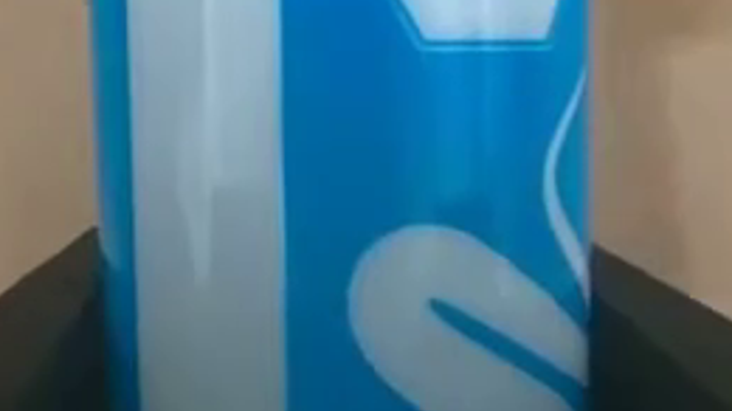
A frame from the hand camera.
As far as I can tell, the blue silicone tube @ (342,23) is 6.9 cm from the camera.
Seen from the camera, the spot at (496,372) lies at a depth of 7.8 cm.
The spot at (184,128) is at a depth of 7.2 cm.
As far as I can tell, the spot at (432,74) is 7.1 cm from the camera.
